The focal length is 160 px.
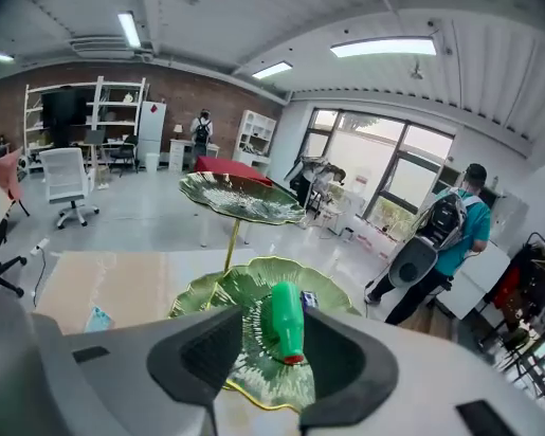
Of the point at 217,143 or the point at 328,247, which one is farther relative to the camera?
the point at 217,143

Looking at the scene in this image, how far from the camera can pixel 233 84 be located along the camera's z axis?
3.66 meters

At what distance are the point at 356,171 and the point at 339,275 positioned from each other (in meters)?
1.91

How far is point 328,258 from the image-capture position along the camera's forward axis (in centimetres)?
213.1

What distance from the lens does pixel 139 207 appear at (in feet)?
6.00

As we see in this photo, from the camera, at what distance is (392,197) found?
2.62 meters

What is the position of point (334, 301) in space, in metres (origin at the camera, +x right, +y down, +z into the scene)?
(0.093, 0.123, 0.210)

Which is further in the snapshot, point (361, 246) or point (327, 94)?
point (327, 94)

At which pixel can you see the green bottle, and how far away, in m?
[285, 322], 0.151 m

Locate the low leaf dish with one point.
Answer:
(255, 383)

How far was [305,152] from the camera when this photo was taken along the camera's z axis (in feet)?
14.59

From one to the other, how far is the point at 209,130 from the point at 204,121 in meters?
0.23

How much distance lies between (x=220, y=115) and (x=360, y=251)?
186.28 inches

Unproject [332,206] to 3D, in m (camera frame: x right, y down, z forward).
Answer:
(1.174, -0.227, 3.015)

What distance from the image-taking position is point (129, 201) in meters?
1.88

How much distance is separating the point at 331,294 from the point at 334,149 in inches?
163.64

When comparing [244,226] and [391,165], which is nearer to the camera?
[244,226]

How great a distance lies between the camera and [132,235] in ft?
4.50

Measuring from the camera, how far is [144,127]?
2.76 meters
